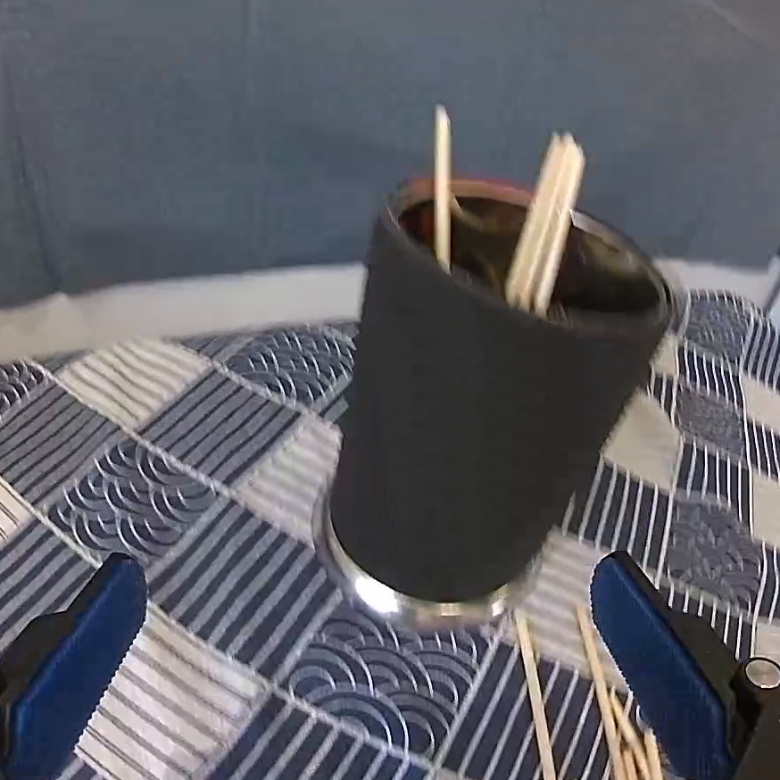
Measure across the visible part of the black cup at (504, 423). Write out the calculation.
Real size ≈ 9.2 cm
Opposite edges: (355, 364), (597, 460)
Apparent size = √((597 − 355)² + (460 − 364)²) = 260 px
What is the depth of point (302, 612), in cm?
23.1
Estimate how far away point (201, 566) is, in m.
0.240
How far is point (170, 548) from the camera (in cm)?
24.3
